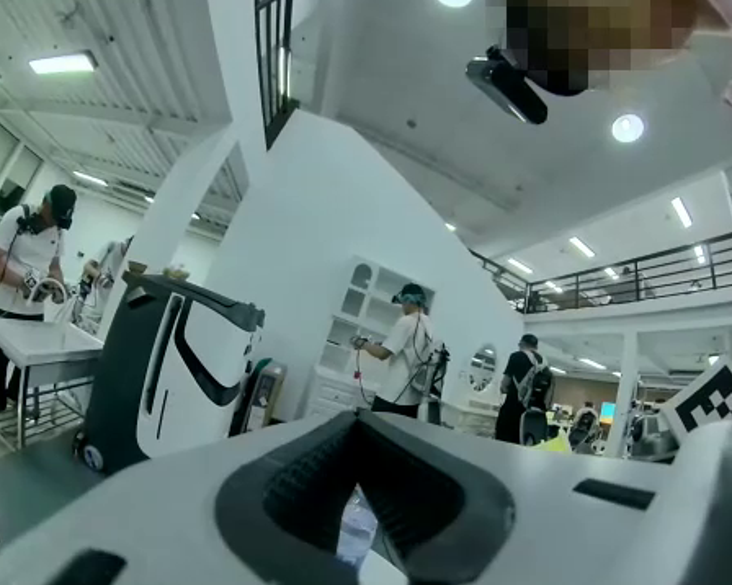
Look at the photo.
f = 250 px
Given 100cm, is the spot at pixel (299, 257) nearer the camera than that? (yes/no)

No

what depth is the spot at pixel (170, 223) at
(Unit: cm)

132.0cm

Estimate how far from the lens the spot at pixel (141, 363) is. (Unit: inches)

31.3in

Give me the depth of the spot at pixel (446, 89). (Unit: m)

3.834m

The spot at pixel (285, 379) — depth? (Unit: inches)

85.4in

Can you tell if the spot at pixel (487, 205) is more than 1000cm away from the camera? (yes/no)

No

